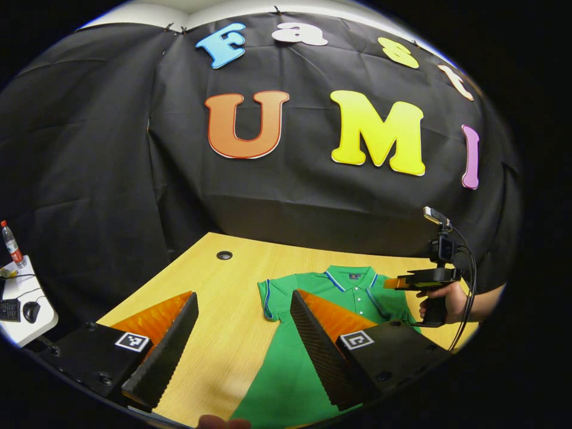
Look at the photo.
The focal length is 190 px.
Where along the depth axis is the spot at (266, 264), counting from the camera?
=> That's 561mm.
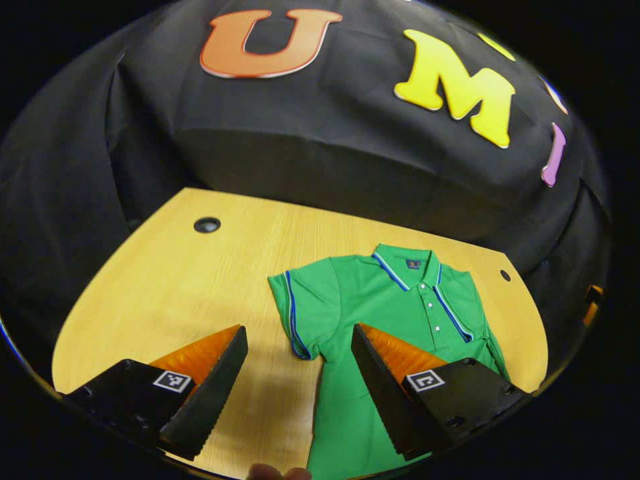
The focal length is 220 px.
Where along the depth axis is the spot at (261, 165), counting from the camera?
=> That's 426mm.
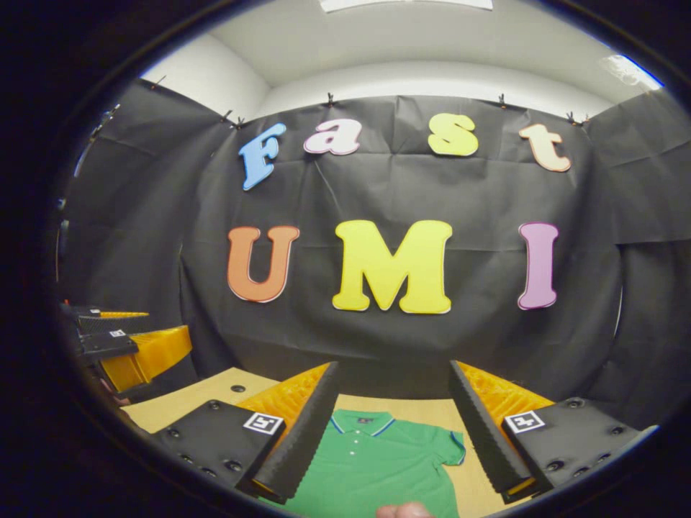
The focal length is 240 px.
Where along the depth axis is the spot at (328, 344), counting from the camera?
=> That's 666mm.
